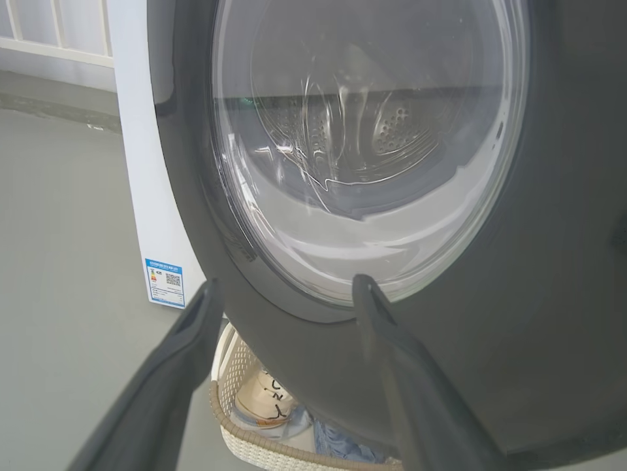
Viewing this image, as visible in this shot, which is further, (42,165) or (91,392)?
(42,165)

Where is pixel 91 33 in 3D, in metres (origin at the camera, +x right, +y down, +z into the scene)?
(-0.784, -0.714, 1.059)

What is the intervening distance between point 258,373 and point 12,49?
1509mm

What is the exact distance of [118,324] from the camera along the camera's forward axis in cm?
57.7

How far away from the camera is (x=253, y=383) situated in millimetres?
486

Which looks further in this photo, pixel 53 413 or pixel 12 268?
pixel 12 268

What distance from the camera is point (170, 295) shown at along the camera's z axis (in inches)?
23.06

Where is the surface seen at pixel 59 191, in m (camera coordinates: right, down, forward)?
(-0.699, -0.121, 0.838)

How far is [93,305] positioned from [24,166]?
2.068ft

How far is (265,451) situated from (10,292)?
57.2 cm

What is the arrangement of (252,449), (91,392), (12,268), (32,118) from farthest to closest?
(32,118), (12,268), (91,392), (252,449)

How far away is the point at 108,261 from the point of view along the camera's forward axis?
2.250 ft

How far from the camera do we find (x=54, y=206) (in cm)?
78.7

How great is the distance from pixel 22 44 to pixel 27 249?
95.0cm

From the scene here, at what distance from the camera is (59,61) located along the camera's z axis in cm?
117.8

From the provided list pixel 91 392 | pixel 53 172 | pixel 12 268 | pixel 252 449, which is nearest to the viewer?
pixel 252 449

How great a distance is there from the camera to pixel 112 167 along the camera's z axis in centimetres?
98.6

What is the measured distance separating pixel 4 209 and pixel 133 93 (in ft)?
2.156

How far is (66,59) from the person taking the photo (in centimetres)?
116.9

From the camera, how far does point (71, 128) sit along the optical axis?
1136 mm

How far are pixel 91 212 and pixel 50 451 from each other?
1.866 ft

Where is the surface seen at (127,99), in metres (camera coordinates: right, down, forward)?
(-0.233, -0.171, 0.385)

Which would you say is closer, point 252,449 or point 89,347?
point 252,449
